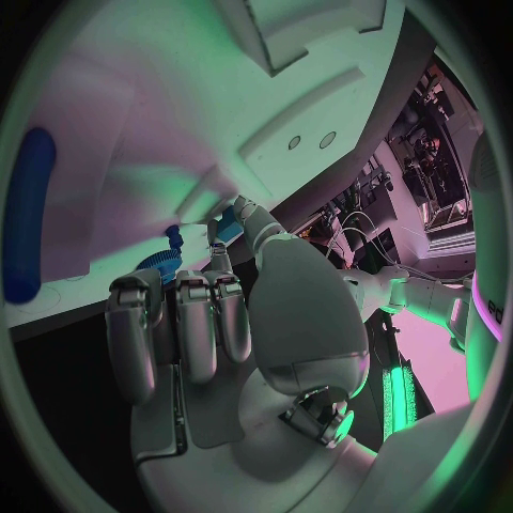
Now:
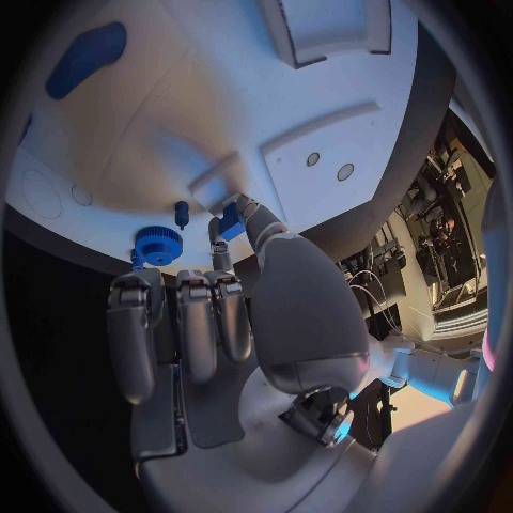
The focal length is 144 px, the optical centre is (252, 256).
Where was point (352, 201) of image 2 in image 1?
[335, 157]
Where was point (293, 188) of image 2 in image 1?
[277, 172]
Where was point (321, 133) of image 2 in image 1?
[301, 117]
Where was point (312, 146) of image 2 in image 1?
[293, 132]
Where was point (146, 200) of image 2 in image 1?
[137, 242]
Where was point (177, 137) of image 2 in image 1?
[150, 181]
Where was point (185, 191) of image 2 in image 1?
[173, 217]
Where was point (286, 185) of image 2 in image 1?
[270, 172]
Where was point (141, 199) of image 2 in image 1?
[132, 244]
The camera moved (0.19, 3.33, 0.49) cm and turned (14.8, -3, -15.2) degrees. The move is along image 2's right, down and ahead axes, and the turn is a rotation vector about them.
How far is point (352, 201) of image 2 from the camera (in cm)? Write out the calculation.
Same point in image 1: (335, 157)
Lens distortion: too large to triangulate
Estimated depth ~ 18.5 cm
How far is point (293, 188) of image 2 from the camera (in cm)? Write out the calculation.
Same point in image 1: (277, 172)
Lens distortion: too large to triangulate
Estimated depth ~ 13.7 cm
